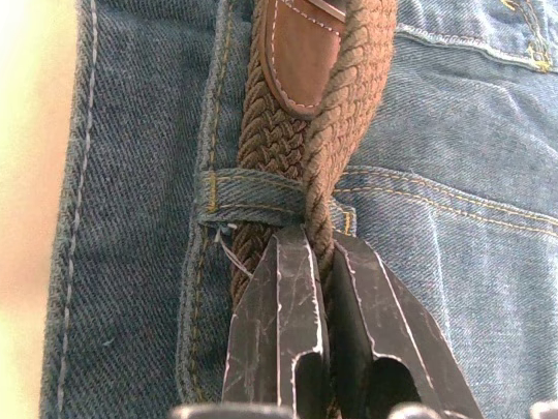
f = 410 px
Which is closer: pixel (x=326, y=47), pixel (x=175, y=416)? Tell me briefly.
Pixel (x=175, y=416).
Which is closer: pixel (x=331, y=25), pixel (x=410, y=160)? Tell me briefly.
Pixel (x=331, y=25).
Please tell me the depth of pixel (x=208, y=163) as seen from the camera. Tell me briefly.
Maybe 11 cm.
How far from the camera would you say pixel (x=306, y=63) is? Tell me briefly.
Close to 10 cm.
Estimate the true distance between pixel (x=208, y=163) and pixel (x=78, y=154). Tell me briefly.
About 3 cm apart.
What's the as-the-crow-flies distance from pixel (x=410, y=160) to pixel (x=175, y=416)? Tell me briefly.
Estimated: 12 cm.
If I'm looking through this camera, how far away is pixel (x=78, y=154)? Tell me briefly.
Roughly 9 cm.
